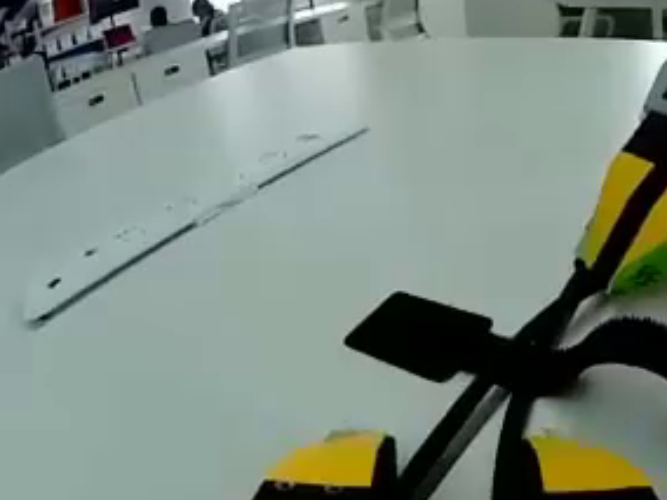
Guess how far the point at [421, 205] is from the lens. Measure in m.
That's 0.260 m.

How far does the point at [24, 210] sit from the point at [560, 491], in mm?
Straight line: 519 mm.

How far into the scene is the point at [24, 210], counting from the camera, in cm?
About 43.9 cm from the camera.

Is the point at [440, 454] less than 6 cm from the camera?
Nope

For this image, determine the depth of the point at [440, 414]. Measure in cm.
That's 14.3 cm.

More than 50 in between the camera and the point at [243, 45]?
Yep

